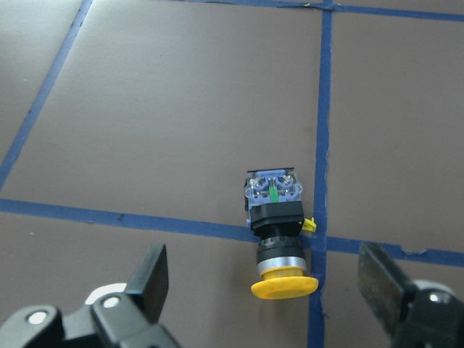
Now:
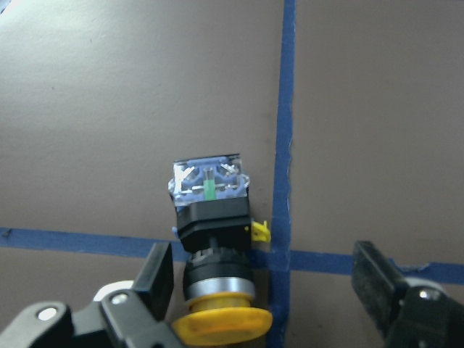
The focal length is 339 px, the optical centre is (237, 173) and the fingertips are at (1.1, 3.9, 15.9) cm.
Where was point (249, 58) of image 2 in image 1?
[293, 76]
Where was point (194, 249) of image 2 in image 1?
[263, 235]
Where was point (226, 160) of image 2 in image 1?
[284, 172]
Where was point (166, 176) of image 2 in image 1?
[233, 177]
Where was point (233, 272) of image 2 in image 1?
[293, 253]
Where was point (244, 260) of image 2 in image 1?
[299, 244]
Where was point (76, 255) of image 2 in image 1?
[173, 234]
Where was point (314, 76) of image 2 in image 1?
[347, 94]
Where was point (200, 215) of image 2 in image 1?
[269, 213]
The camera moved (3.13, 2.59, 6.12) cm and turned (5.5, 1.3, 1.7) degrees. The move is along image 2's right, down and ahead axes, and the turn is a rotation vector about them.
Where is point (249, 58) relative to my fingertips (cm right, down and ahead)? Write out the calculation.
Same point in image 1: (293, 76)
Lens distortion: small
With the camera's turn undone = (293, 76) rotated by (-5.5, -1.3, -1.7) degrees = (282, 109)
Shift in y = 109 − 58 = 51 px
Pixels from centre = 109 − 173 = -64 px
Depth = (focal length × move down − pixels from centre × move ahead) ÷ shift = (339 × 2.59 − (-64) × 6.12) ÷ 51 = (878.01 − (-391.68)) ÷ 51 = 1269.69 ÷ 51 = 24.9 cm
Right of the camera = (x − centre x) × depth ÷ focal length = (249 − 237) × 24.9 ÷ 339 = 0.9 cm
Down from the camera = (y − centre y) × depth ÷ focal length = (58 − 173) × 24.9 ÷ 339 = -8.4 cm
Offset = (right, down, depth) − fingertips = (0.9, -8.4, 24.9) − (1.1, 3.9, 15.9) = (-0.2, -12.3, 9.0) cm
Between the fingers? no
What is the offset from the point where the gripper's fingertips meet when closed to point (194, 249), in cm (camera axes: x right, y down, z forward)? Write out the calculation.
Same point in image 1: (263, 235)
Lens distortion: small
With the camera's turn undone = (263, 235) rotated by (-5.5, -1.3, -1.7) degrees = (258, 268)
Shift in x = 258 − 194 = 64 px
Pixels from centre = 258 − 237 = 21 px
Depth = (focal length × move right − pixels from centre × move ahead) ÷ shift = (339 × 3.13 − 21 × 6.12) ÷ 64 = (1061.07 − 128.52) ÷ 64 = 932.55 ÷ 64 = 14.6 cm
Right of the camera = (x − centre x) × depth ÷ focal length = (194 − 237) × 14.6 ÷ 339 = -1.9 cm
Down from the camera = (y − centre y) × depth ÷ focal length = (249 − 173) × 14.6 ÷ 339 = 3.3 cm
Offset = (right, down, depth) − fingertips = (-1.9, 3.3, 14.6) − (1.1, 3.9, 15.9) = (-3.0, -0.6, -1.3) cm
Between the fingers? maybe
